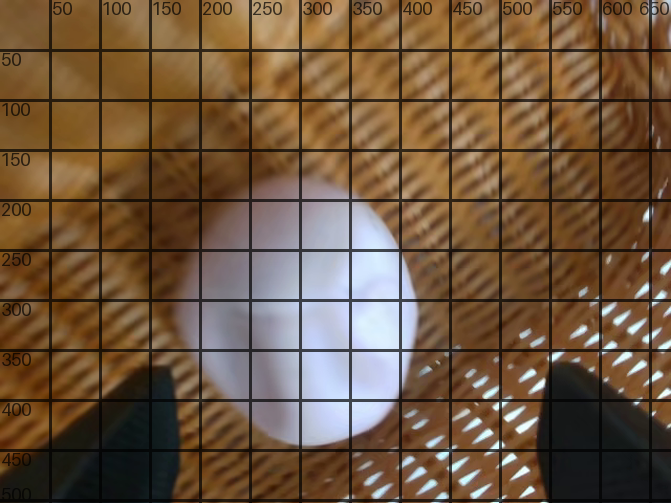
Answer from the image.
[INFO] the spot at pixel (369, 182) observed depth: 8.0 in
